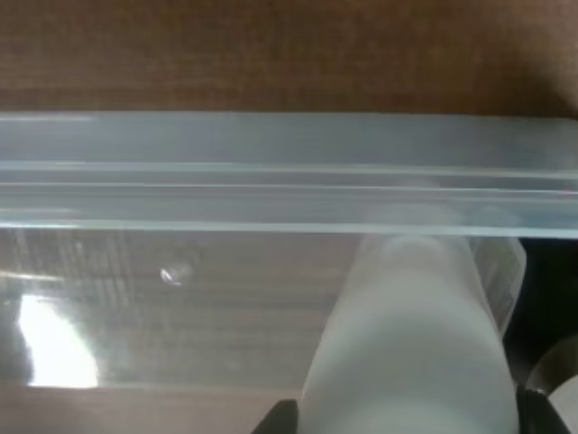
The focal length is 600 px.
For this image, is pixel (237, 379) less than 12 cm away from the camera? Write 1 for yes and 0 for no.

0

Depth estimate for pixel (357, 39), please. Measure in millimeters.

183 mm

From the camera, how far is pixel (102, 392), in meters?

0.260 m

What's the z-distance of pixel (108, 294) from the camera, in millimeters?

238 mm

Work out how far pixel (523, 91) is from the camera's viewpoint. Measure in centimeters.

18.0 cm

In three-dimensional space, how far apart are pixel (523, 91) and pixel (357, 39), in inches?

2.1 in

